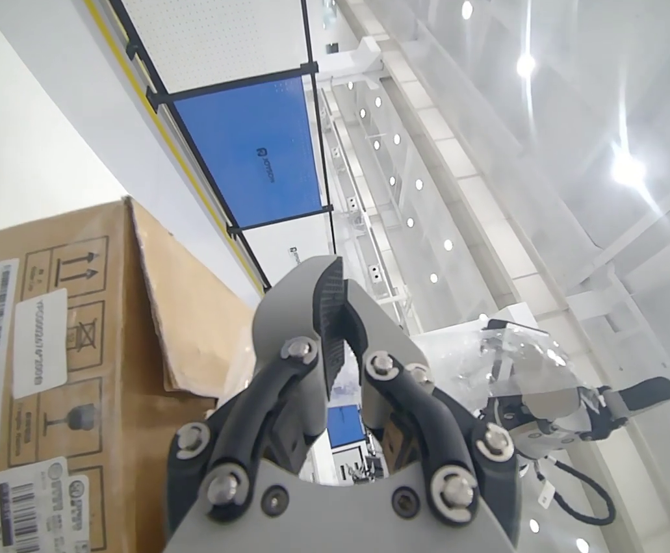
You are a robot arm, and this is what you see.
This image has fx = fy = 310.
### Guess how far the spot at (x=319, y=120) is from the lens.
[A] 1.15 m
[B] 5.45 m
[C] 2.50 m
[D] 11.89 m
[C]

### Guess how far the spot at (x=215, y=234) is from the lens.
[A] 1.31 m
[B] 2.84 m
[B]

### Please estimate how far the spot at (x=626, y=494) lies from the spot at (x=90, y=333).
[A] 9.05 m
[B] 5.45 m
[B]

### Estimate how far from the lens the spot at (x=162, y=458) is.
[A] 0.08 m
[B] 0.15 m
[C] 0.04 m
[B]

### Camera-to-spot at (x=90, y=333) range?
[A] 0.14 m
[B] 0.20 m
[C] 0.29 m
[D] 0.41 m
[A]

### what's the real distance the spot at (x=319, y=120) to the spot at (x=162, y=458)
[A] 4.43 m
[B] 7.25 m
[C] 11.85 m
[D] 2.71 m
[D]

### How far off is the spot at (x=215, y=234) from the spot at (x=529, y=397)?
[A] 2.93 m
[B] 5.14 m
[A]

